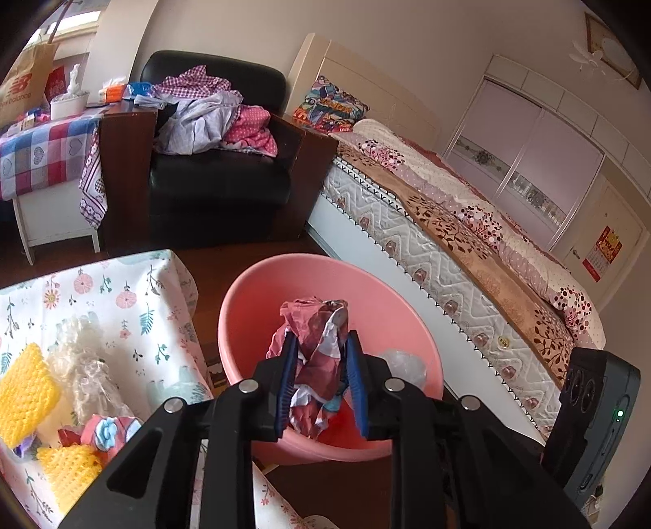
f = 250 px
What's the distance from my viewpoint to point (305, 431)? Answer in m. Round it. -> About 0.13 meters
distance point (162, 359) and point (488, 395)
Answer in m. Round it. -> About 0.93 meters
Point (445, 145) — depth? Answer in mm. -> About 2455 millimeters
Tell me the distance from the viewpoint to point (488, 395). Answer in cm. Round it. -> About 66 centimeters
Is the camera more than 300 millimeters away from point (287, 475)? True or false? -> True
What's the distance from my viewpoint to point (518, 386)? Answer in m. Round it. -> About 0.58 meters
